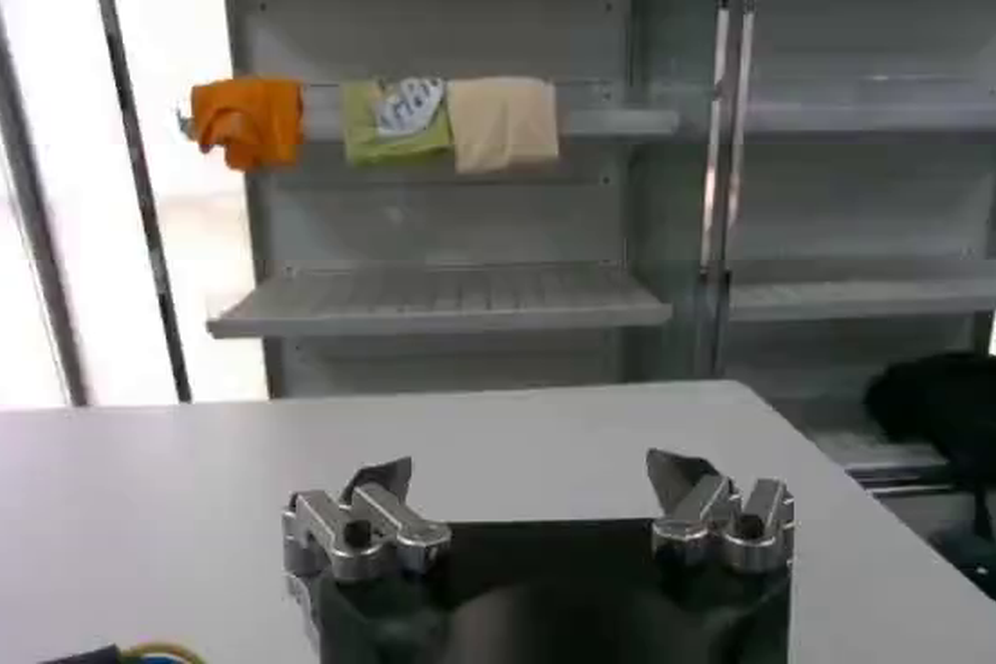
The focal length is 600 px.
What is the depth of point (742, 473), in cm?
47.7
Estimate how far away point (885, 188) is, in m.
1.52
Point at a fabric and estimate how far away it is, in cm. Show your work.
Location: (502, 109)
Edges: (451, 127), (556, 119)
Span in pixels = √((556 − 451)² + (127 − 119)²) = 105 px
Physical span ≈ 18.6 cm
Distance from the camera = focal length × physical span ÷ span in pixels = 600 × 18.6 ÷ 105 = 106.3 cm
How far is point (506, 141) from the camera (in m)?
1.07
